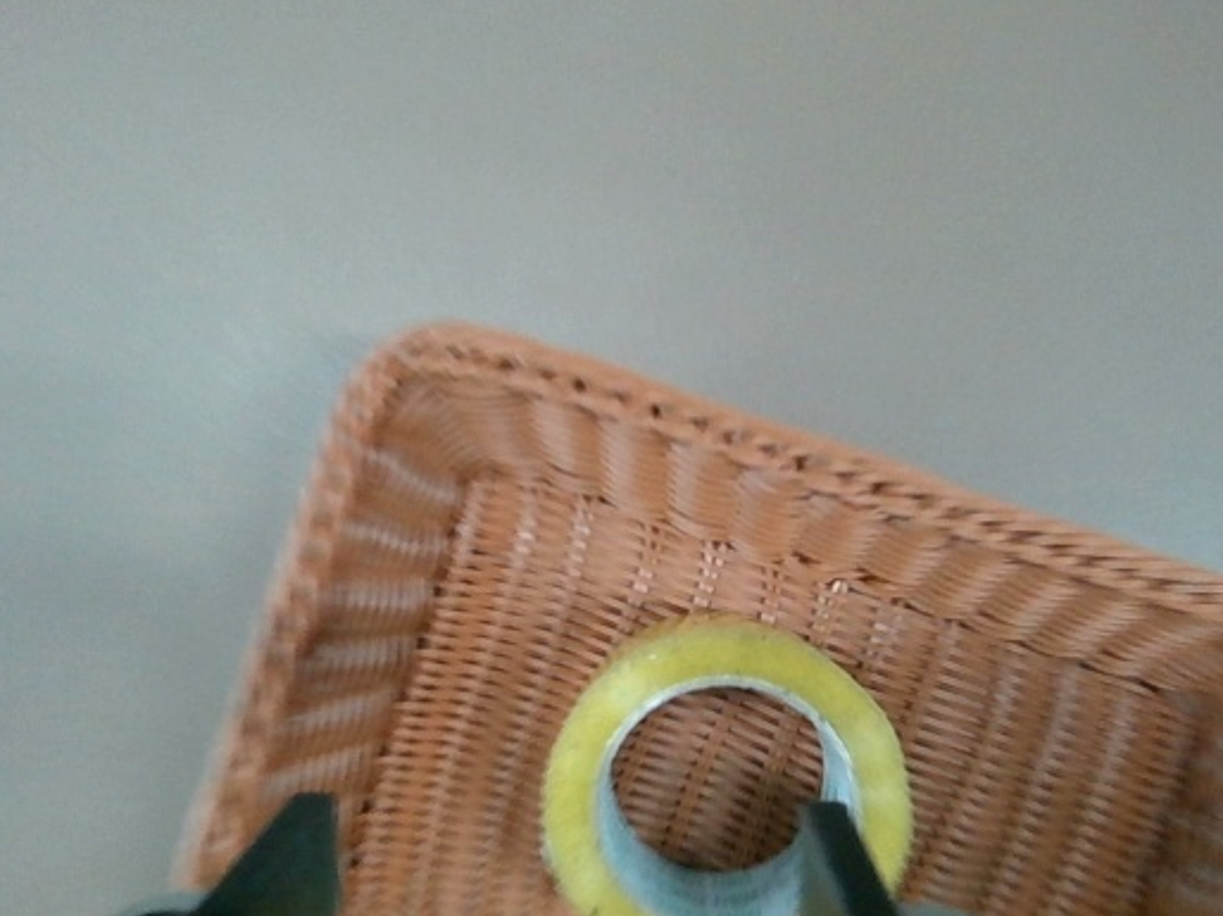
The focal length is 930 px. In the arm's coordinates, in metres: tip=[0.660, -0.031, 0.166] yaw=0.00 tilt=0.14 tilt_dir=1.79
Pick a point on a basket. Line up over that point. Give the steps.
Basket: pixel (1138, 733)
Where the gripper would land: (605, 735)
Gap right in the picture: about 0.189 m
Gap up in the picture: about -0.012 m
Picture right, in the arm's axes = (cos(yaw), sin(yaw)) = (cos(0.00), sin(0.00)) = (1.000, 0.000)
Picture up, in the arm's axes = (-sin(yaw), cos(yaw)) = (0.000, 1.000)
Move = gap right * picture right + gap up * picture up = 0.189 * (1.000, 0.000) + (-0.012) * (0.000, 1.000) = (0.189, -0.012) m
Target = tip + move = (0.660, -0.031) + (0.189, -0.012) = (0.849, -0.043) m
Distance to move = sqrt(0.189^2 + (-0.012)^2) = 0.189 m
Lined up before moving (within 0.02 m)? 0.189 >= 0.02, so no
